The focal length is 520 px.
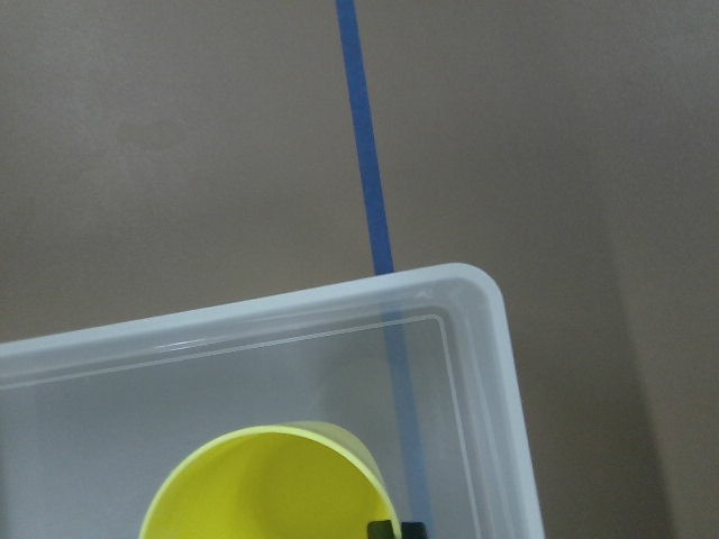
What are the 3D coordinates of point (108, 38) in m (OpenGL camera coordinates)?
(-0.144, 0.134, -0.298)

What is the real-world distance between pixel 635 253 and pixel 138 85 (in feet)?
0.911

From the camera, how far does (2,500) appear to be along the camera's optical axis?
279mm

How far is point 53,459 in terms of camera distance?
0.278 m

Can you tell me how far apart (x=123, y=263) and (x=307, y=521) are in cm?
16.5

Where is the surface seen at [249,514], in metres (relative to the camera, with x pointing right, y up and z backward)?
(-0.047, -0.104, -0.224)

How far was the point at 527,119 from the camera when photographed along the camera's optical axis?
0.872 ft

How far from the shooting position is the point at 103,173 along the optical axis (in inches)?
11.44

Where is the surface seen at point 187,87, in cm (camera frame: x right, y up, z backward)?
(-9.6, 10.3, -29.0)

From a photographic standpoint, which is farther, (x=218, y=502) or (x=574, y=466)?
(x=574, y=466)

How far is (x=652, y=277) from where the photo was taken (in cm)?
25.2

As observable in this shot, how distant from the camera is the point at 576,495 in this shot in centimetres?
24.7

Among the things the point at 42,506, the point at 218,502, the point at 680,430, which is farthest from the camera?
the point at 42,506

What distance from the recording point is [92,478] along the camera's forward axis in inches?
10.81

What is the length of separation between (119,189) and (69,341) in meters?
0.138

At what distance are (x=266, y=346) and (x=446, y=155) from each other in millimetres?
135

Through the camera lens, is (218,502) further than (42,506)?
No

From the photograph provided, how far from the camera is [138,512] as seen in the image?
0.887 ft

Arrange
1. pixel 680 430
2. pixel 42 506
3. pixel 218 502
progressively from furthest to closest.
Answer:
pixel 42 506, pixel 680 430, pixel 218 502

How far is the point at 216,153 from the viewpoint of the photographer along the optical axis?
28.4cm

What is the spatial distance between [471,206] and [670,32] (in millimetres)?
133

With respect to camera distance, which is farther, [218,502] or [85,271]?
[85,271]

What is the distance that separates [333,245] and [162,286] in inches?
3.74
